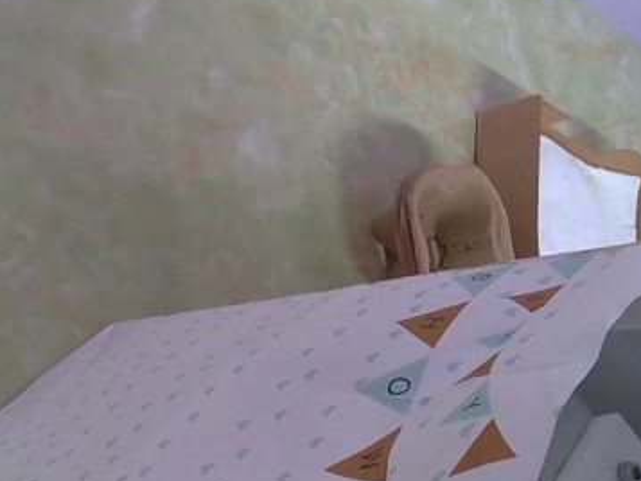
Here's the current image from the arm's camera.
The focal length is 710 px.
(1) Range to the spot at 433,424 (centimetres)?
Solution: 13.4
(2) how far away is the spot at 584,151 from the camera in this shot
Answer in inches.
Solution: 26.8
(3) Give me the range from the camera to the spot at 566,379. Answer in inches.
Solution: 5.1
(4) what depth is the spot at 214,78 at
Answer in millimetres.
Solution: 423
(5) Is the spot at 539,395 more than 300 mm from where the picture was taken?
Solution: No
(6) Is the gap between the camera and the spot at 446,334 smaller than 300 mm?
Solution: Yes
